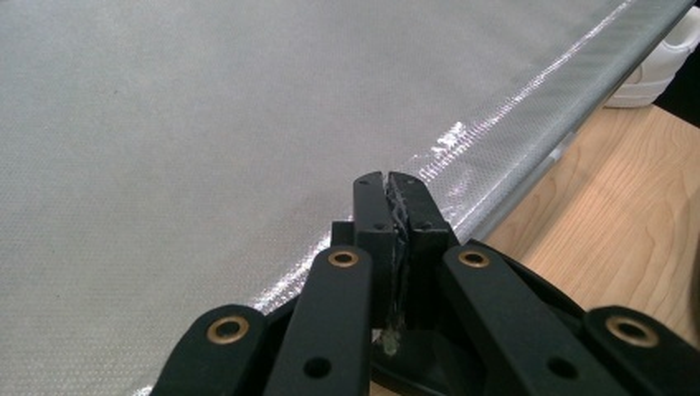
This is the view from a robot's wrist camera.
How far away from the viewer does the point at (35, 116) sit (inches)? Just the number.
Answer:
5.2
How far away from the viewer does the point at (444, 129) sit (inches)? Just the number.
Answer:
5.6
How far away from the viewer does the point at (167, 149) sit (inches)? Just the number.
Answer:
5.0
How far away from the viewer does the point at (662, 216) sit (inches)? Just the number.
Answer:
14.2
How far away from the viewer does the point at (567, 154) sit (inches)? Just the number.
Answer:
15.7
